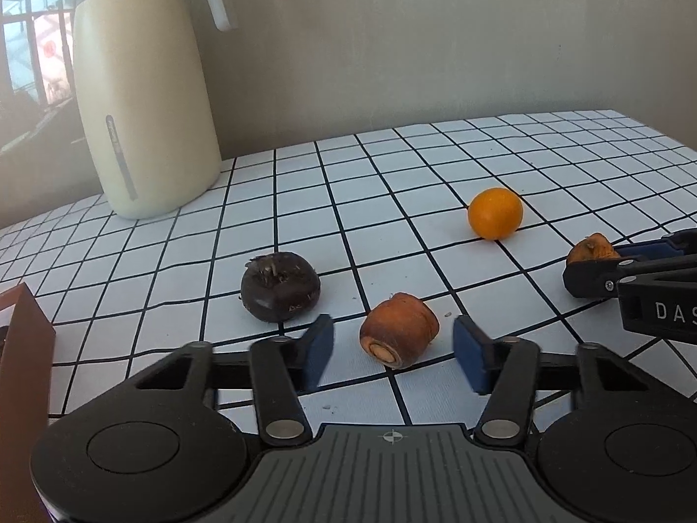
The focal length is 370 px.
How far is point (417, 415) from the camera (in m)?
0.139
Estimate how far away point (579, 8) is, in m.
0.422
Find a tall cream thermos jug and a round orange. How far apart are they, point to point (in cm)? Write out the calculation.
Tall cream thermos jug: at (140, 91), depth ≈ 23.3 cm
Round orange: at (495, 213), depth ≈ 22.1 cm
Offset across the image ≈ 28.9 cm
Depth offset = 23.3 − 22.1 = 1.2 cm
Total distance = √(offset across the image² + depth offset²) = √(28.9² + 1.2²) = 28.9 cm
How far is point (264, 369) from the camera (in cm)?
8.2
